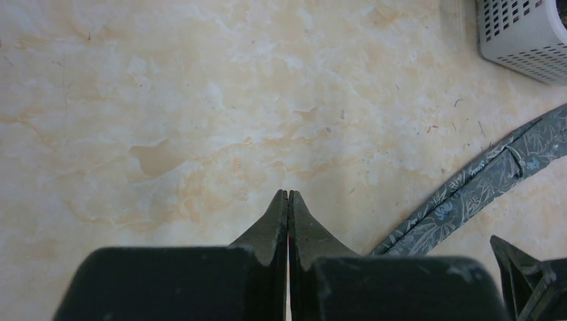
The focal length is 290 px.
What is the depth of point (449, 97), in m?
0.382
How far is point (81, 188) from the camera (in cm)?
21.3
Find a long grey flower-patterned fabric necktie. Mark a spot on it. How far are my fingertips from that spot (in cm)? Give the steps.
Where the fingertips would meet: at (288, 198), depth ≈ 14.9 cm
Long grey flower-patterned fabric necktie: at (534, 145), depth ≈ 41.7 cm
Forward = object depth − fingertip depth = 41.7 − 14.9 = 26.8 cm
Right of the fingertips ≈ 36.0 cm
Down from the fingertips ≈ -4.1 cm
Total distance = √(forward² + right² + down²) = √(26.8² + 36.0² + (-4.1)²) = 45.1 cm
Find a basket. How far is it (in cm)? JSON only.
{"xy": [522, 31], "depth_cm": 35.0}
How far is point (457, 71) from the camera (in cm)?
39.5
